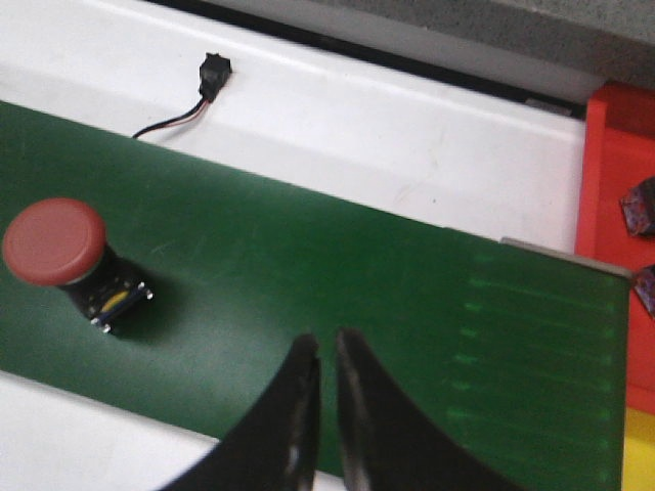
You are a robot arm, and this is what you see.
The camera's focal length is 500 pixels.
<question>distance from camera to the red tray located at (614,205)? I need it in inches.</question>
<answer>15.0 inches.</answer>
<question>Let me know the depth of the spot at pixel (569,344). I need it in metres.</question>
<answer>Somewhere near 0.269 metres.</answer>
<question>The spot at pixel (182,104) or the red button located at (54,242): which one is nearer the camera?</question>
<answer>The red button located at (54,242), I think.</answer>
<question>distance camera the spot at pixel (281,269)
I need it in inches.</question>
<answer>11.0 inches.</answer>
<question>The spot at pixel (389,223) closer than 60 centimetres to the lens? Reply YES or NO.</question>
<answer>YES.</answer>
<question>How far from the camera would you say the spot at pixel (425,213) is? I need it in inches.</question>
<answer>Roughly 14.8 inches.</answer>
